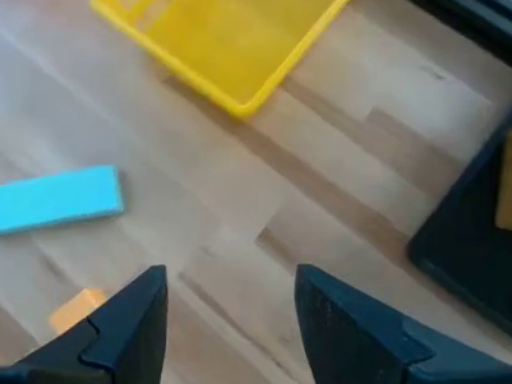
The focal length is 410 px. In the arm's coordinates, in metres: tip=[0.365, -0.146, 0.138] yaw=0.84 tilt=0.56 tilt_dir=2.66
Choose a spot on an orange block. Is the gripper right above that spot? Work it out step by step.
Orange block: at (88, 297)
Spot straight below the gripper: (250, 285)
Gap right in the image ~ -0.088 m
Gap up in the image ~ -0.007 m
Image right, in the arm's axes = (cos(yaw), sin(yaw)) = (cos(0.84), sin(0.84)) = (0.667, 0.745)
Image up, in the arm's axes = (-sin(yaw), cos(yaw)) = (-0.745, 0.667)
Move = gap right * image right + gap up * image up = -0.088 * (0.667, 0.745) + (-0.007) * (-0.745, 0.667) = (-0.053, -0.070) m
Goal = tip + move = (0.365, -0.146) + (-0.053, -0.070) = (0.312, -0.216) m
Length of the move = sqrt((-0.053)**2 + (-0.070)**2) = 0.088 m
Lined up (within 0.02 m)? 0.088 >= 0.02, so no
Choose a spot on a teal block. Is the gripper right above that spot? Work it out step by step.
Teal block: at (51, 199)
Spot straight below the gripper: (250, 285)
Gap right in the image ~ -0.120 m
Gap up in the image ~ 0.051 m
Image right, in the arm's axes = (cos(yaw), sin(yaw)) = (cos(0.84), sin(0.84)) = (0.667, 0.745)
Image up, in the arm's axes = (-sin(yaw), cos(yaw)) = (-0.745, 0.667)
Move = gap right * image right + gap up * image up = -0.120 * (0.667, 0.745) + 0.051 * (-0.745, 0.667) = (-0.118, -0.055) m
Goal = tip + move = (0.365, -0.146) + (-0.118, -0.055) = (0.247, -0.201) m
Length of the move = sqrt((-0.118)**2 + (-0.055)**2) = 0.130 m
Lined up (within 0.02 m)? 0.130 >= 0.02, so no
